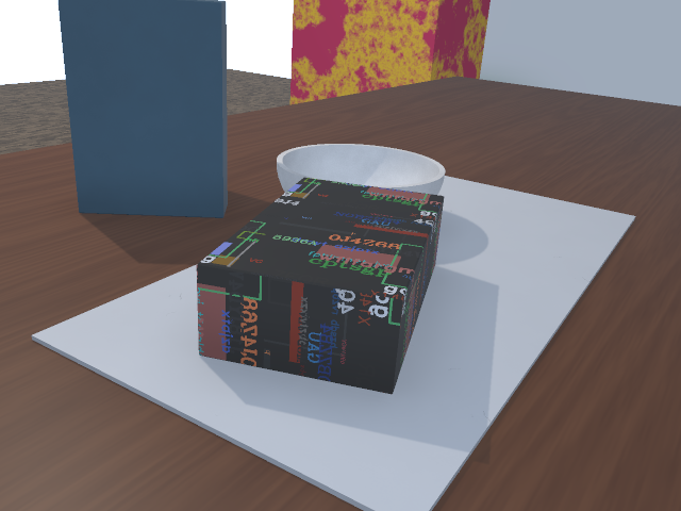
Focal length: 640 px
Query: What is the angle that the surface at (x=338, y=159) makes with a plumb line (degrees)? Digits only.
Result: 16
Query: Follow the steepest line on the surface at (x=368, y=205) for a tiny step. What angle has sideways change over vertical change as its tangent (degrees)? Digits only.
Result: 90
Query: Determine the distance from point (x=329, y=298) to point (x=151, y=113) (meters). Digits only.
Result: 0.264
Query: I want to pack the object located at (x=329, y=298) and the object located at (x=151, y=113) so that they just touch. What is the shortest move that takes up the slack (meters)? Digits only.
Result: 0.083
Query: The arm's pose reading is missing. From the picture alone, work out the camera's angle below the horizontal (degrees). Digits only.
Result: 23
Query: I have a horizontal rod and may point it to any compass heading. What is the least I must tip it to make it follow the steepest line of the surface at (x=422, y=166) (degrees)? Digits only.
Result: 81
